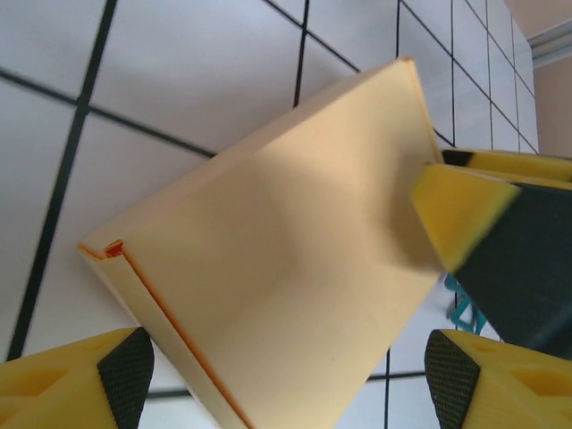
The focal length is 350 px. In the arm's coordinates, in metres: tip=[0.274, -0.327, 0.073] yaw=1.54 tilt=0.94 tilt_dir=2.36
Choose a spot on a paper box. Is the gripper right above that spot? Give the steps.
Paper box: pixel (287, 259)
Where the gripper would land: (246, 336)
Error right in the image ≈ 0.013 m
Error up in the image ≈ 0.023 m
Image right, in the arm's axes = (cos(yaw), sin(yaw)) = (cos(1.54), sin(1.54)) = (0.031, 1.000)
Image up, in the arm's axes = (-sin(yaw), cos(yaw)) = (-1.000, 0.031)
Move = error right * image right + error up * image up = 0.013 * (0.031, 1.000) + 0.023 * (-1.000, 0.031) = (-0.023, 0.014) m
Target = tip + move = (0.274, -0.327) + (-0.023, 0.014) = (0.251, -0.313) m
Distance to move = sqrt((-0.023)^2 + 0.014^2) = 0.027 m
Lined up (within 0.02 m)? 0.027 >= 0.02, so no
